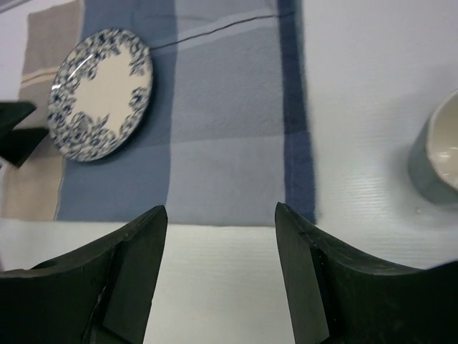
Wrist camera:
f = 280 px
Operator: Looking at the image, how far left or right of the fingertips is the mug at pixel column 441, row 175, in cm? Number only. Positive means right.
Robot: 13.1
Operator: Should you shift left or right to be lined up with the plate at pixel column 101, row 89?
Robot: left
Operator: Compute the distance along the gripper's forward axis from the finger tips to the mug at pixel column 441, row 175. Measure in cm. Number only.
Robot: 2.5
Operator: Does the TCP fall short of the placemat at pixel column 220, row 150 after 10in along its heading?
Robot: no
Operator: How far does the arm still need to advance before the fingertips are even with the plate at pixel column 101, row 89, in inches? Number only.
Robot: 12.2
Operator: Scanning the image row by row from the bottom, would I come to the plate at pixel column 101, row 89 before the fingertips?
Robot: no
